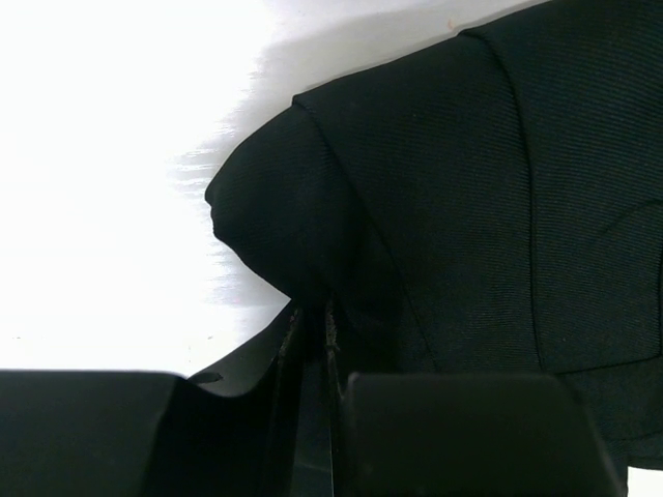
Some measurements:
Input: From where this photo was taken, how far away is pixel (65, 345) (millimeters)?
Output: About 151 mm.
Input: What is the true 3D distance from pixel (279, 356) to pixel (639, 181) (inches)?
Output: About 4.8 in.
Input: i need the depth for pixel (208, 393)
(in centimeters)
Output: I'd say 4.2 cm.
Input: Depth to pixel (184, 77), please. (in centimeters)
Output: It's 11.1 cm away.
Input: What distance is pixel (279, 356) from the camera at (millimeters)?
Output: About 87 mm from the camera.
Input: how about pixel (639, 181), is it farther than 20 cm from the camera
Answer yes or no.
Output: no
